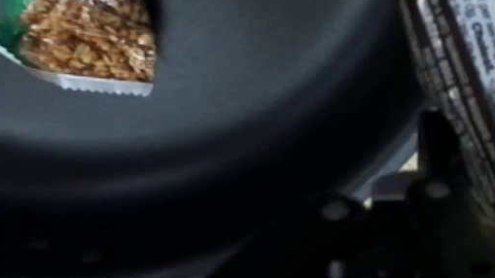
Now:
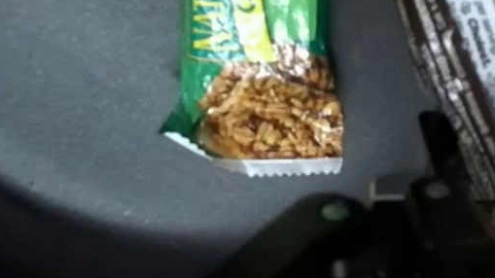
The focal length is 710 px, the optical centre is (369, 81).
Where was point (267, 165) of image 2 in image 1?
[81, 81]
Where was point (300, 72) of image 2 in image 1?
[114, 3]
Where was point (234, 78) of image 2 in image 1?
[53, 0]
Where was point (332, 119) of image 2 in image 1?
[145, 48]
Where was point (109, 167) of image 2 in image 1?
out of view
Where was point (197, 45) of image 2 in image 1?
out of view
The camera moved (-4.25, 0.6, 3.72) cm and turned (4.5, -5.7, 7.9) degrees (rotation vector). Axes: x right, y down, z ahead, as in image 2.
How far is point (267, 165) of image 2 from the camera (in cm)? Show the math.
Match in image 1: (81, 81)
Lens distortion: small
With the camera's turn undone = (81, 81) rotated by (-4.5, 5.7, -7.9) degrees = (165, 170)
Shift in x = 165 − 267 = -102 px
Pixels from centre = 165 − 369 = -204 px
Depth = (focal length × move right − pixels from centre × move ahead) / shift = (710 × (-4.25) − (-204) × 3.72) / (-102) = (-3017.5 − (-758.88)) / (-102) = -2258.62 / (-102) = 22.1 cm
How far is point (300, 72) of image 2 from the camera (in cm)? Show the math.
Match in image 1: (114, 3)
Lens distortion: small
With the camera's turn undone = (114, 3) rotated by (-4.5, 5.7, -7.9) degrees = (188, 90)
Shift in x = 188 − 300 = -112 px
Pixels from centre = 188 − 369 = -181 px
Depth = (focal length × move right − pixels from centre × move ahead) / shift = (710 × (-4.25) − (-181) × 3.72) / (-112) = (-3017.5 − (-673.32)) / (-112) = -2344.18 / (-112) = 20.9 cm
